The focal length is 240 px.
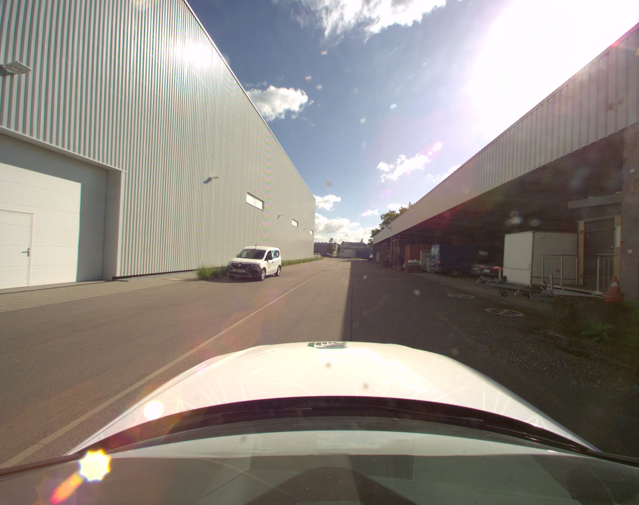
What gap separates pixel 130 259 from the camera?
10207 millimetres

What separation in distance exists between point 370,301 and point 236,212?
1504 centimetres

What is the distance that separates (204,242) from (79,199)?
6760 mm

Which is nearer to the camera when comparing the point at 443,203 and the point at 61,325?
the point at 61,325

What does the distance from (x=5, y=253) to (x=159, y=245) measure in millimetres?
4915

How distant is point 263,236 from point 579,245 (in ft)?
75.2

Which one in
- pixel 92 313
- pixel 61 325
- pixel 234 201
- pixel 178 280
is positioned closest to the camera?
pixel 61 325

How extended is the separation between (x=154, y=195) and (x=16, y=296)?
6.32 m

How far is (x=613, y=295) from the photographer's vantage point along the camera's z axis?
13.8 feet

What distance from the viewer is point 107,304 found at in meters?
6.22

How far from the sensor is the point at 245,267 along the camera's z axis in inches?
467

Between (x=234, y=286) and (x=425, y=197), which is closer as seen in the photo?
(x=234, y=286)

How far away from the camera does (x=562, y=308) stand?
441 cm

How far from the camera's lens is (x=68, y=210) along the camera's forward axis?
843 centimetres

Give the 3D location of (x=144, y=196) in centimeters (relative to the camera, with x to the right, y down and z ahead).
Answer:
(-805, -240, 1073)

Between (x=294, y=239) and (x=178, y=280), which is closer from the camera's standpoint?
(x=178, y=280)

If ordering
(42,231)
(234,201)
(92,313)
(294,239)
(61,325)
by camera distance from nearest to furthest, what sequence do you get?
(61,325), (92,313), (42,231), (234,201), (294,239)

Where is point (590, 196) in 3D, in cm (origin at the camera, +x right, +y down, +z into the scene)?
(776, -158, 697)

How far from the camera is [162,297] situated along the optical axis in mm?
7223

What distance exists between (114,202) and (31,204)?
2.36m

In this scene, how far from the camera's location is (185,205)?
1334 cm

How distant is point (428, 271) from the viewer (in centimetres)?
2024

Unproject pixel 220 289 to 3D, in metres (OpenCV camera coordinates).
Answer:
(-4.00, 1.48, 9.24)
